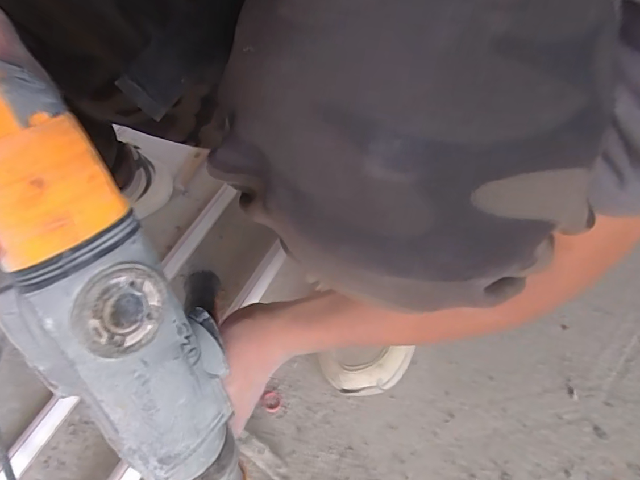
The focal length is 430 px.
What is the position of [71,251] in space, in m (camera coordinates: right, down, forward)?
(-0.111, 0.005, 0.184)

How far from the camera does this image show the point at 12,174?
16.1 centimetres

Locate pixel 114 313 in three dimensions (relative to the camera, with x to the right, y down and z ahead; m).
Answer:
(-0.100, 0.036, 0.202)

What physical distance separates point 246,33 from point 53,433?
487mm

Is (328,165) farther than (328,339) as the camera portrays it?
No

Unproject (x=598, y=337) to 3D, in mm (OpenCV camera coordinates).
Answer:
(320, 113, 530)

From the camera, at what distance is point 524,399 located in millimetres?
474

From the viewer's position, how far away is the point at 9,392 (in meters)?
0.468

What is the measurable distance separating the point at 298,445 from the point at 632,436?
329 millimetres

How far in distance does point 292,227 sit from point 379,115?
0.053 metres

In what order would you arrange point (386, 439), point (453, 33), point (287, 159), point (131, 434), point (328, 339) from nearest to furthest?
point (453, 33), point (287, 159), point (131, 434), point (328, 339), point (386, 439)

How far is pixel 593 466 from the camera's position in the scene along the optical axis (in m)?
0.436

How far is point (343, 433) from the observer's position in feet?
1.478

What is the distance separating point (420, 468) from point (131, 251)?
36.3 centimetres

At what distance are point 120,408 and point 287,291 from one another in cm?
35.5

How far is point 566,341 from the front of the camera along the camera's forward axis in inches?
20.63

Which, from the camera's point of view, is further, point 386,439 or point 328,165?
point 386,439

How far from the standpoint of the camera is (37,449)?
420 millimetres

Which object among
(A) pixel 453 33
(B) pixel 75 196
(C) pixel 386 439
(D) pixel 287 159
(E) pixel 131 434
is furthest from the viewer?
(C) pixel 386 439

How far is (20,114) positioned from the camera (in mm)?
160

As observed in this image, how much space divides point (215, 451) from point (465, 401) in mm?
298

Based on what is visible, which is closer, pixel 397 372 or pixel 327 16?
pixel 327 16

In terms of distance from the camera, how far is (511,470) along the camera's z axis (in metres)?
0.430
